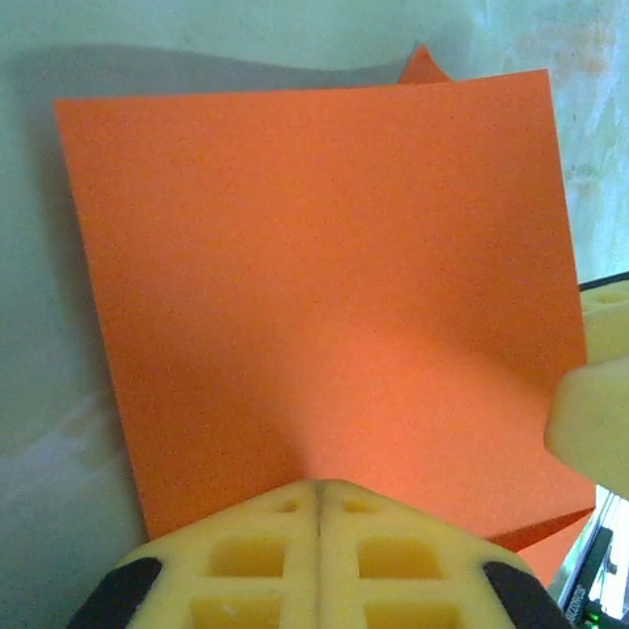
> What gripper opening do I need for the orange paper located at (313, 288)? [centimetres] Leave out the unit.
6.2
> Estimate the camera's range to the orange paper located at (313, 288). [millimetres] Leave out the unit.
81
